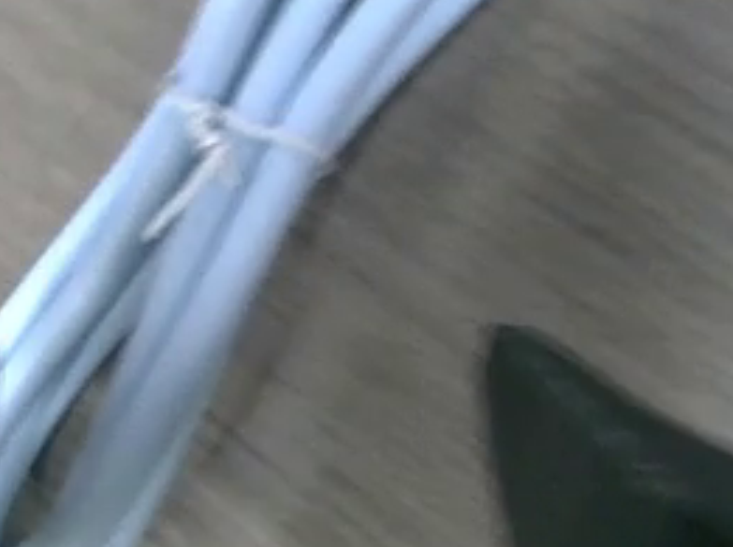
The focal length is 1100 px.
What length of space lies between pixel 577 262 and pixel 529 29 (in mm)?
36

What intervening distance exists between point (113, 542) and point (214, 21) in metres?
0.074

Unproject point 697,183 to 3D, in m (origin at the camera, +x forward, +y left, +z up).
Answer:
(0.163, -0.047, 0.013)

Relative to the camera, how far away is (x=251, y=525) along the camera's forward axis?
0.591 feet

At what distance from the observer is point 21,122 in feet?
0.607

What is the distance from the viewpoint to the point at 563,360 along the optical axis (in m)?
0.132

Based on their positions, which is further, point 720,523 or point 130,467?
point 130,467

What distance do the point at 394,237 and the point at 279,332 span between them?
0.079 feet

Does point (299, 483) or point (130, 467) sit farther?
point (299, 483)

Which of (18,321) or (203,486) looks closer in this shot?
(18,321)

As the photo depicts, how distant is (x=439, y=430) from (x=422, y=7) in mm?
65

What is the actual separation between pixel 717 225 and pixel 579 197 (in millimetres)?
19

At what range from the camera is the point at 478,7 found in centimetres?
16.8

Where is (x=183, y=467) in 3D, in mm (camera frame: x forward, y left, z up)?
(182, 31, -32)

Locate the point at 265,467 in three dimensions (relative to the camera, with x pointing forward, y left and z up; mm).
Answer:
(179, 17, -31)

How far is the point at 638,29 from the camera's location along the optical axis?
0.164m

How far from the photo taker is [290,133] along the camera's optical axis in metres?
0.148

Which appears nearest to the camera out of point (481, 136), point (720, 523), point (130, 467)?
point (720, 523)

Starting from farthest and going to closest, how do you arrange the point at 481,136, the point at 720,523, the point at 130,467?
the point at 481,136
the point at 130,467
the point at 720,523

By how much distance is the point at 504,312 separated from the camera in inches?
6.70

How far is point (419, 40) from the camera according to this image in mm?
154

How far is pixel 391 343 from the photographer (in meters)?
0.174
